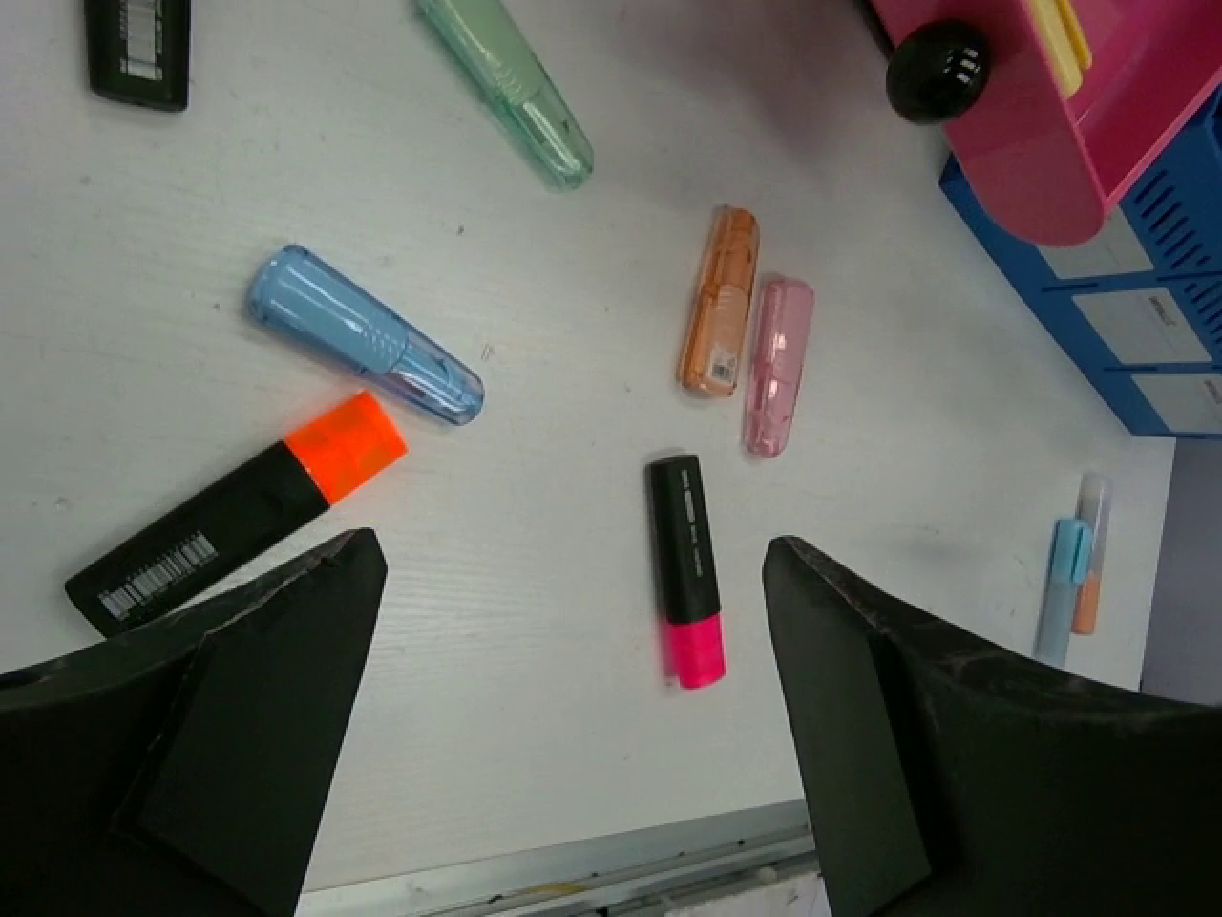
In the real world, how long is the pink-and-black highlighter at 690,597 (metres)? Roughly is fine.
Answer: Somewhere around 0.11m.
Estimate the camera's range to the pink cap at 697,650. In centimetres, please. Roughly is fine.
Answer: It's 34cm away.
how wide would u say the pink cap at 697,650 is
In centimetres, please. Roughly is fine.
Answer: Looks like 2cm.
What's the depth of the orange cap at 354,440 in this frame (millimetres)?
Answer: Roughly 245mm.
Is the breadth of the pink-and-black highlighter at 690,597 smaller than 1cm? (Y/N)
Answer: N.
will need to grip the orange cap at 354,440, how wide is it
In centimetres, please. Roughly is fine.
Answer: About 3cm, judging by the image.
